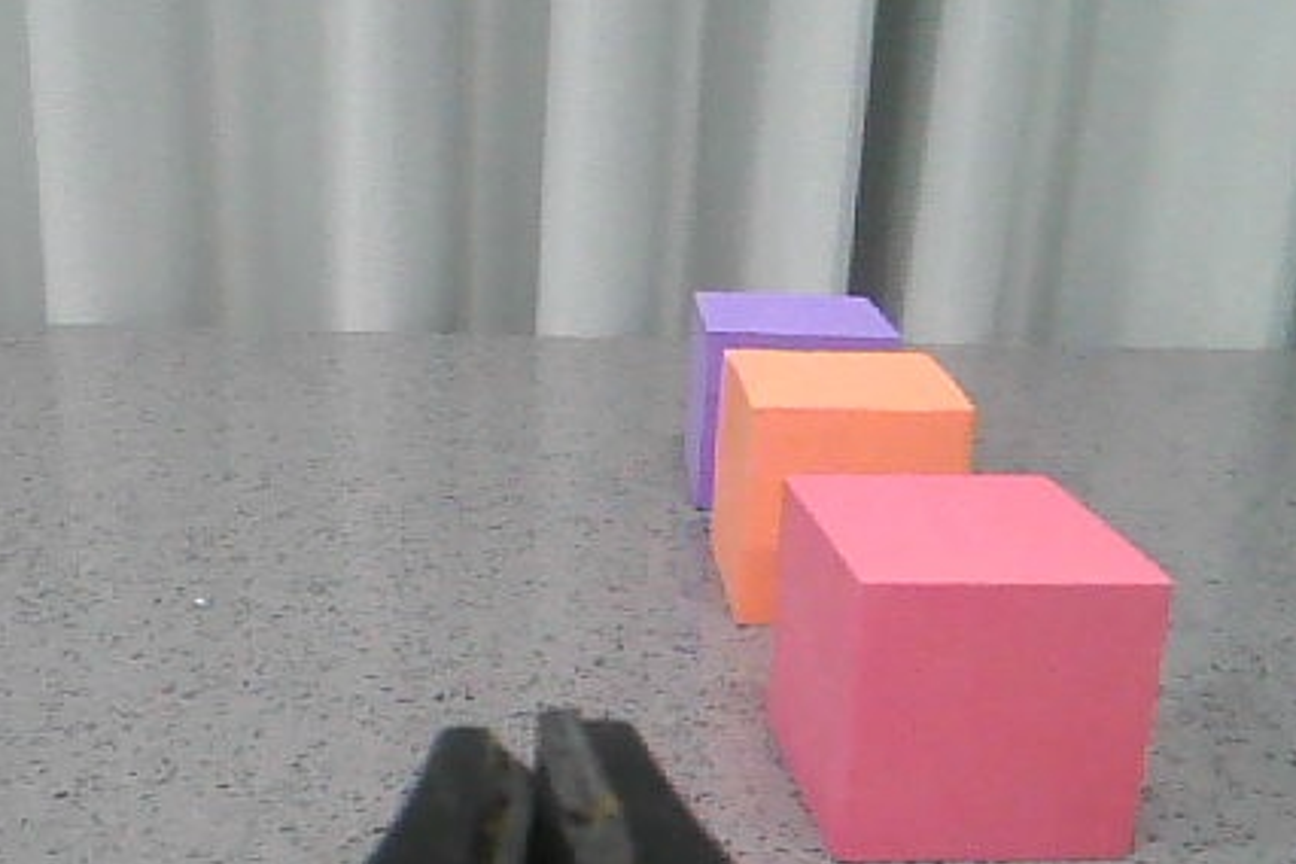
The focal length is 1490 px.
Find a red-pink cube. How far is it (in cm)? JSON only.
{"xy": [968, 625], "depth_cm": 28.3}
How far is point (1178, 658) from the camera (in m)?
0.39
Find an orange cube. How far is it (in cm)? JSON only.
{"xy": [801, 412], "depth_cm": 38.5}
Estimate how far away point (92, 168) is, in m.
0.69
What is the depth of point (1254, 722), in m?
0.36
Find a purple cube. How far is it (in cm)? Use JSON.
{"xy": [731, 320], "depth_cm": 48.5}
